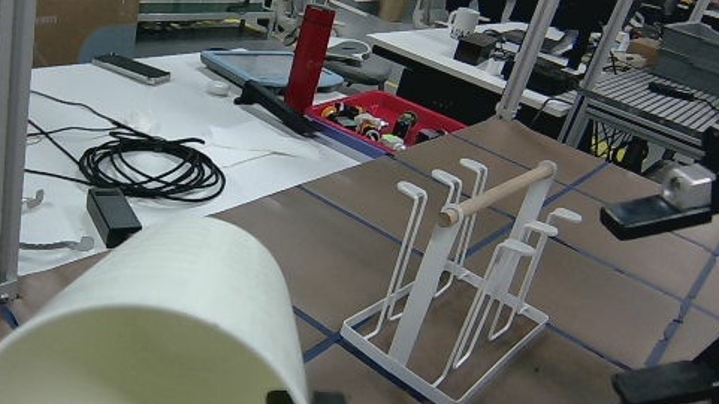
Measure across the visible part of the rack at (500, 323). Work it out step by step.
True span ≈ 20.5 cm
Edge pixels: (418, 392), (499, 184)
Span in the image = √((499 − 418)² + (392 − 184)²) = 223 px
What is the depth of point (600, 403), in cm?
67.9
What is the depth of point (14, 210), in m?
0.583
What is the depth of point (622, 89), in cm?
206.2
